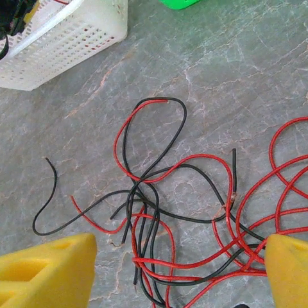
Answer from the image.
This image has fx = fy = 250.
Pointing the fingers straight at the white basket seen at [70, 38] calls for a shift of 158 millimeters to the left and 62 millimeters up.
Depth-wise, along the approach, the white basket seen at [70, 38] lies in front of the fingers by 320 millimeters.
